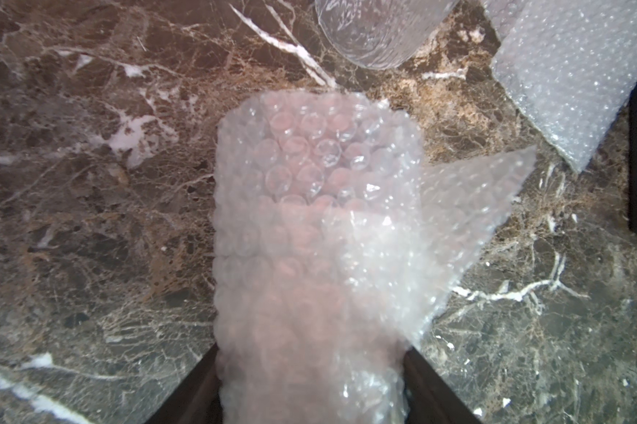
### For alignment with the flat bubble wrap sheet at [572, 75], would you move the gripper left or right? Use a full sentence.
Relative to my fingers, the flat bubble wrap sheet at [572, 75] is on my right.

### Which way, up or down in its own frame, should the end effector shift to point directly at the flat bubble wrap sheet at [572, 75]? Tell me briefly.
You'd move up.

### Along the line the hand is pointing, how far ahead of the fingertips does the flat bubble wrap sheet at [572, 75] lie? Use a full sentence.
The forward distance from the fingertips along the tool axis to the flat bubble wrap sheet at [572, 75] is 178 mm.

